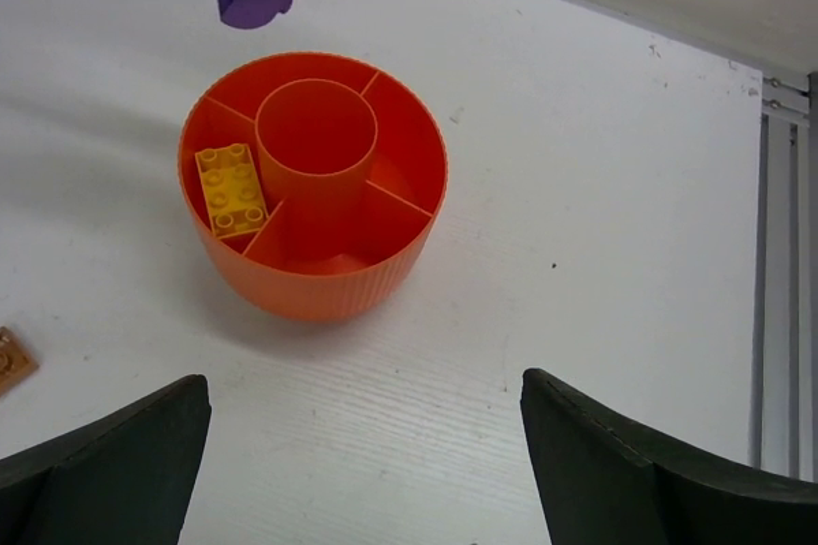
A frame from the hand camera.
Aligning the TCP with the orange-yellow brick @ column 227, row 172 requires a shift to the left.
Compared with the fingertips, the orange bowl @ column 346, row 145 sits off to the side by 15mm to the left.
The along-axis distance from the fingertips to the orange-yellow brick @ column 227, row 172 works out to 177mm.
